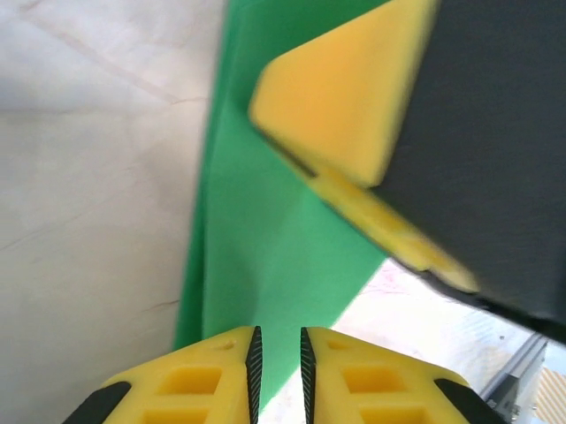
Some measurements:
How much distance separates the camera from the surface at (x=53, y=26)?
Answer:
2.5 in
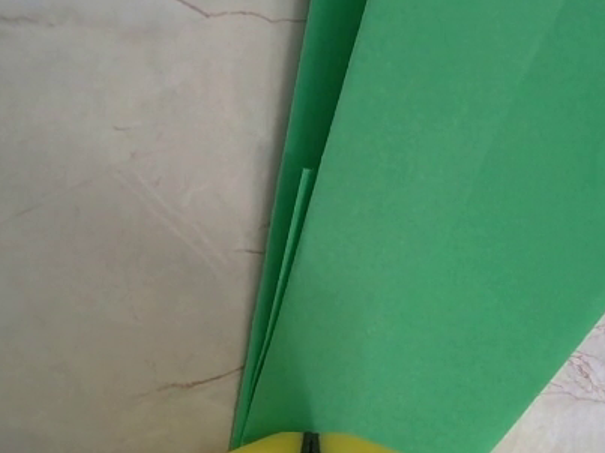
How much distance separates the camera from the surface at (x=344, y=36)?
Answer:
3.5 in
